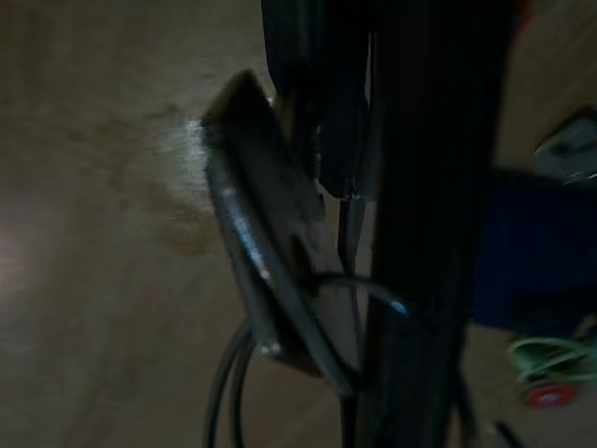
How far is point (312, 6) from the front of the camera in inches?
2.78

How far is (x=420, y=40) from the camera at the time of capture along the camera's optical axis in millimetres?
57

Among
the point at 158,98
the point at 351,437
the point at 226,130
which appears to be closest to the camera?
the point at 226,130

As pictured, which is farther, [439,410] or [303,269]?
[439,410]

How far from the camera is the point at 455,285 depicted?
0.206 feet

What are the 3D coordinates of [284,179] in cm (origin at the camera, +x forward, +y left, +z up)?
(6.2, 0.2, 0.5)

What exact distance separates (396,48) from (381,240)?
23mm

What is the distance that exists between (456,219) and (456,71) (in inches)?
0.65

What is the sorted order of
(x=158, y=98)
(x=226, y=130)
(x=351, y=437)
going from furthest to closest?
1. (x=158, y=98)
2. (x=351, y=437)
3. (x=226, y=130)

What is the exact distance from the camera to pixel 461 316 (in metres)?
0.08

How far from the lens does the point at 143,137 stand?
10.14 inches

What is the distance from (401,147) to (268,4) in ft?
0.10

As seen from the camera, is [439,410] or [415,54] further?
[439,410]

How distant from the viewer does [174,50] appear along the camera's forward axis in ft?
0.75

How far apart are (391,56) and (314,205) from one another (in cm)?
2.3

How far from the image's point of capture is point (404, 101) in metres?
0.06

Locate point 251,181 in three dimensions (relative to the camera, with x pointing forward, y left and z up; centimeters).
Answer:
(5.2, 0.5, 0.4)

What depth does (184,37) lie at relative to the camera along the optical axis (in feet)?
0.74

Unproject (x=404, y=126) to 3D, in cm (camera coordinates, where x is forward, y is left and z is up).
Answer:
(6.0, -1.2, 1.1)

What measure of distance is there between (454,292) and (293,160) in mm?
27

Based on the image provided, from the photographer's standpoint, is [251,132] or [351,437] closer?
[251,132]

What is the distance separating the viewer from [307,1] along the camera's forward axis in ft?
0.23
